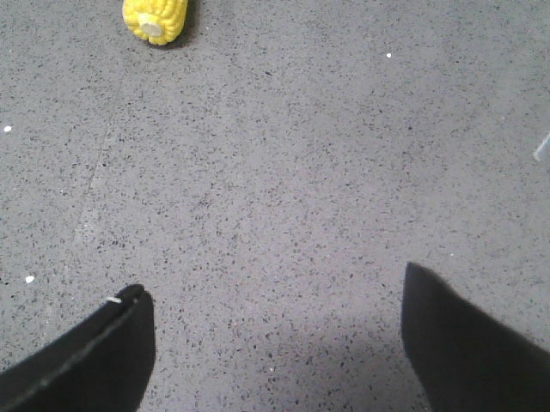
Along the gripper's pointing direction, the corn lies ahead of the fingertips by 28.1cm.
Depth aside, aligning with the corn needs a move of 10.1cm left and 8.3cm up.
